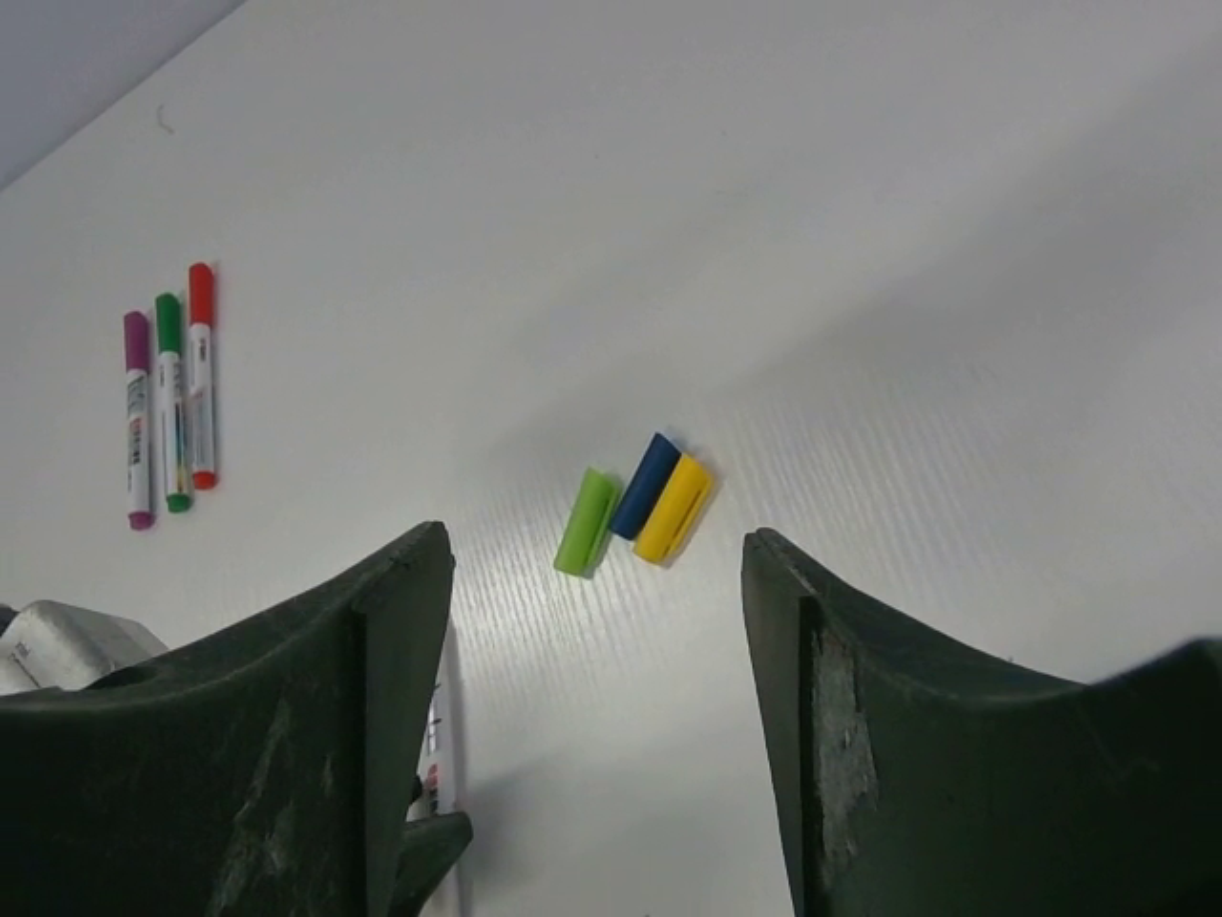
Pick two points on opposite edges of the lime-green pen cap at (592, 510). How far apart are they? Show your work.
True span ≈ 4.0 cm
Opposite edges: (571, 574), (605, 475)
Apparent span = √((605 - 571)² + (574 - 475)²) = 105 px
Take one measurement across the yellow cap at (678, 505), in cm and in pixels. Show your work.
True span ≈ 4.0 cm
Opposite edges: (649, 561), (700, 465)
Apparent span = √((700 - 649)² + (561 - 465)²) = 109 px
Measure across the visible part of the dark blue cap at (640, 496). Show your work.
True span ≈ 4.0 cm
Opposite edges: (620, 536), (669, 441)
Apparent span = √((669 - 620)² + (536 - 441)²) = 107 px
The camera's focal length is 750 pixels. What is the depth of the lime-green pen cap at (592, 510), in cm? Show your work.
Depth = focal length × true span / apparent span = 750 × 4.0 / 105 = 28.6 cm
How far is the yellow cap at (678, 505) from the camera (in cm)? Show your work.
Depth = focal length × true span / apparent span = 750 × 4.0 / 109 = 27.5 cm
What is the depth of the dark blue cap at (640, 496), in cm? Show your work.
Depth = focal length × true span / apparent span = 750 × 4.0 / 107 = 28.0 cm
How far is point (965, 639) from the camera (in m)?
0.23
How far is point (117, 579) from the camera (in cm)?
40.4
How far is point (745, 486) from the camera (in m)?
0.28
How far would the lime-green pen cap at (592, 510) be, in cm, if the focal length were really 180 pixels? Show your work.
Depth = focal length × true span / apparent span = 180 × 4.0 / 105 = 6.9 cm
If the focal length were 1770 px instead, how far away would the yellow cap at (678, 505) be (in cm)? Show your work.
Depth = focal length × true span / apparent span = 1770 × 4.0 / 109 = 65.0 cm
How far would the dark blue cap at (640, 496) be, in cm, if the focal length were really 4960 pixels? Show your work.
Depth = focal length × true span / apparent span = 4960 × 4.0 / 107 = 185.4 cm
